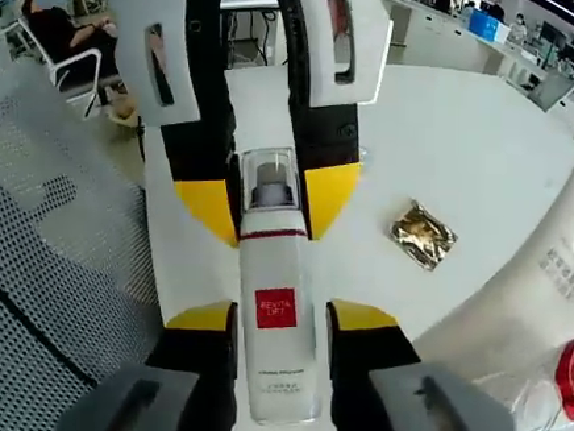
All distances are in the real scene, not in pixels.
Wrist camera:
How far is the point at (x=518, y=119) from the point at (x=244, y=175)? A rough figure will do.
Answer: Approx. 74 cm
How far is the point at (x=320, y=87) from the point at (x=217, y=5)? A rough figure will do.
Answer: Approx. 4 cm
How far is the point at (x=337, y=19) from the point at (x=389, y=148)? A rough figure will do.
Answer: Approx. 29 cm
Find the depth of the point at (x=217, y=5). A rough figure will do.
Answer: Approx. 6 cm
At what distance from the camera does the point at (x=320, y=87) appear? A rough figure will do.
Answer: Approx. 8 cm
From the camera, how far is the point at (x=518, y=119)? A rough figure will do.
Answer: Approx. 49 cm
